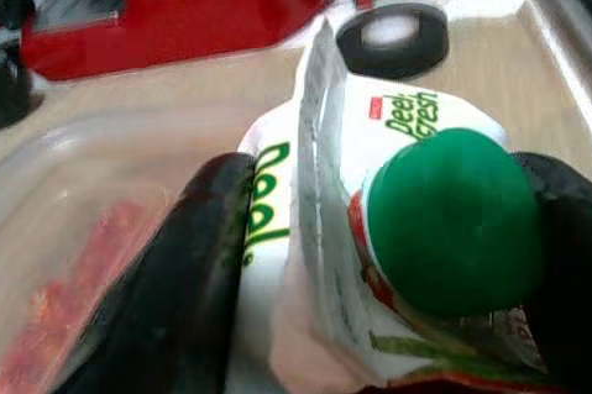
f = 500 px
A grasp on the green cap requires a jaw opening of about 2.5 centimetres.
